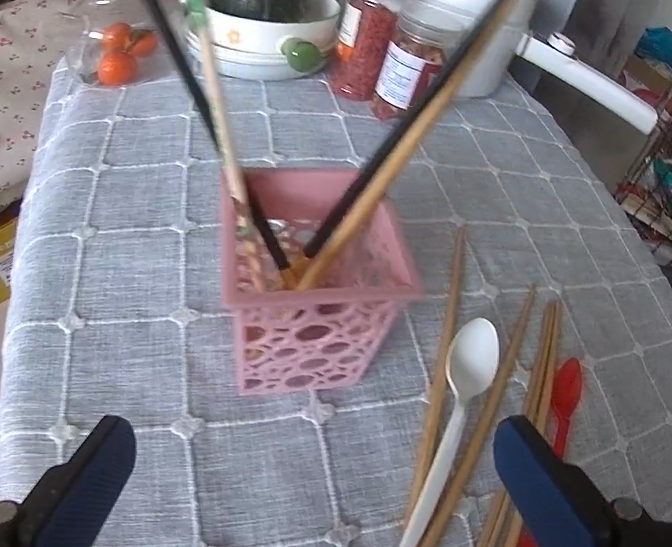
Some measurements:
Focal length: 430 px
Question: How far into the scene is the point at (351, 519), counting from the camera?
Answer: about 0.193 m

Question: How far off is the point at (421, 327) from whoever took this picture?
Answer: about 0.275 m

Question: The point at (141, 256) vs the point at (210, 509), which is nearer the lens?
Answer: the point at (210, 509)

Question: From this vantage point, how far off is the point at (318, 296)?
Answer: about 0.156 m

Question: camera to the point at (453, 382) distance pls
Answer: about 0.243 m

Question: distance camera the point at (507, 526)
Answer: about 0.200 m

